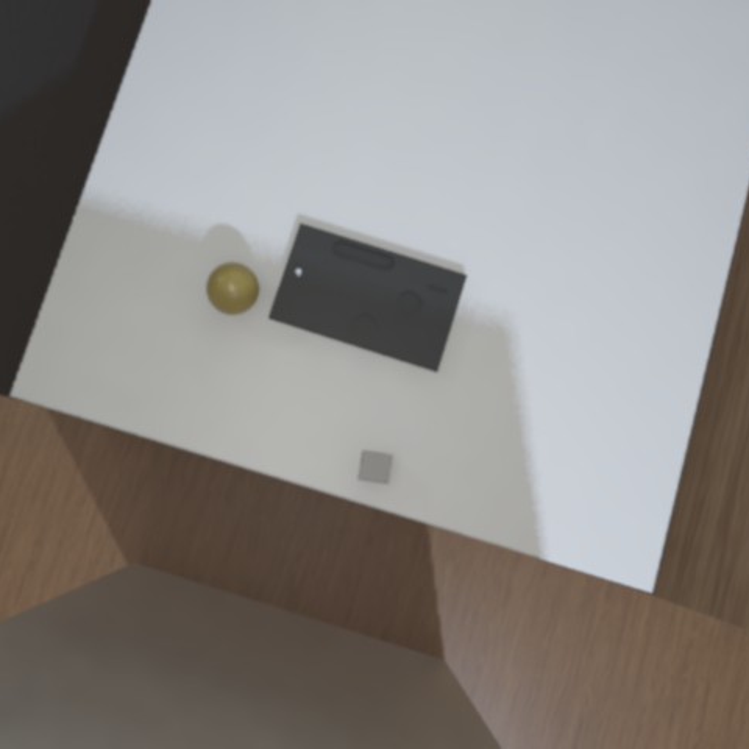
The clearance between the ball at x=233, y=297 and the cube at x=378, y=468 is 19.1cm.
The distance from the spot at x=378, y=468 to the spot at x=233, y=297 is 23.1cm.
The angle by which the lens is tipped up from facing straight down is 9 deg.
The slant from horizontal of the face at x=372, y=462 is 0 deg.
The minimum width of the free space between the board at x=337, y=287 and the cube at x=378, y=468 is 10.0cm.
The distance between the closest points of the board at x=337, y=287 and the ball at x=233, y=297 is 1.8cm.
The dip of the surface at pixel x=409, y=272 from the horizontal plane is 0 deg.
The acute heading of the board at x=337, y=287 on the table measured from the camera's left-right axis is 17 deg.
